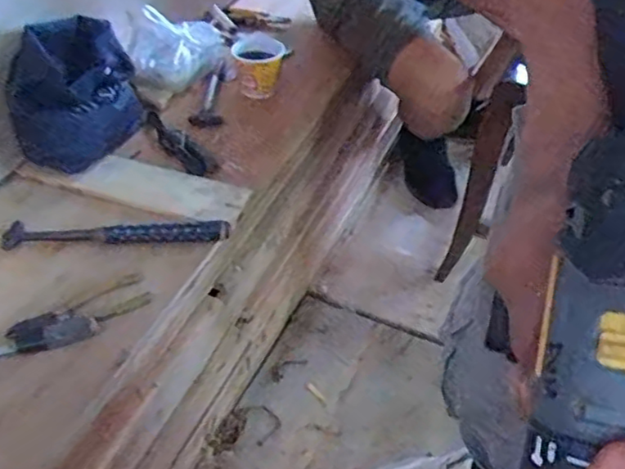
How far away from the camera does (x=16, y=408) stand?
0.686 meters

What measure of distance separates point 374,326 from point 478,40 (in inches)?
47.84

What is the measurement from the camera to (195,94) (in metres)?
1.195

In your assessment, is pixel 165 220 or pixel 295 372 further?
pixel 295 372

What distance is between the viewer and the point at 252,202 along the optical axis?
0.983 meters

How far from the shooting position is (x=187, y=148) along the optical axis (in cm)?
103.0

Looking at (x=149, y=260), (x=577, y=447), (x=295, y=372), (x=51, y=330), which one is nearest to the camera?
(x=577, y=447)

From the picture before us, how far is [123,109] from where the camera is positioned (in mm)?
1058

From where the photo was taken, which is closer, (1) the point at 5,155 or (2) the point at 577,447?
(2) the point at 577,447

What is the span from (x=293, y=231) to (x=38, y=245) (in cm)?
42.1

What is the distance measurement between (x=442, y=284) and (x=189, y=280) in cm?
58.6

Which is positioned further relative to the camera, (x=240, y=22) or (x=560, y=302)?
(x=240, y=22)

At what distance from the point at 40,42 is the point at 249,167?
393mm

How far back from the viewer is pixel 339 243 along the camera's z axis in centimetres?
132.1

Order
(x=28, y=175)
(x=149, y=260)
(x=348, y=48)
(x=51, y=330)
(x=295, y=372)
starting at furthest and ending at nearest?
(x=348, y=48), (x=295, y=372), (x=28, y=175), (x=149, y=260), (x=51, y=330)

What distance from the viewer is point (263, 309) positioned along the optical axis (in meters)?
1.048

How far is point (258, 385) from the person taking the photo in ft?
3.498

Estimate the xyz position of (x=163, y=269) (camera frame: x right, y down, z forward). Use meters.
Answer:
(-0.194, 0.046, 0.832)

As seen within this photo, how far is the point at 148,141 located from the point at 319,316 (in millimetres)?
440

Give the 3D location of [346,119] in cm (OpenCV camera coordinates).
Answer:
(6.8, -23.1, 128.4)

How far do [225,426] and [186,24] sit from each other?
2.444 ft

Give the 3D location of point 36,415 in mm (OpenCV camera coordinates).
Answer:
(-297, 194, 686)

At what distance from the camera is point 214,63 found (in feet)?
4.099
